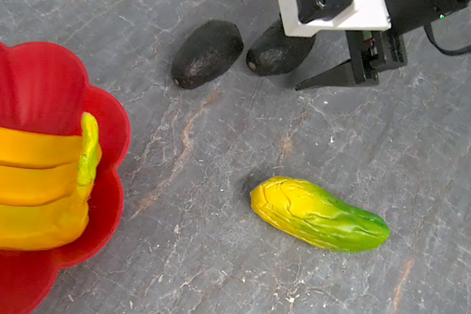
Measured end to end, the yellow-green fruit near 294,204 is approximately 118 mm.
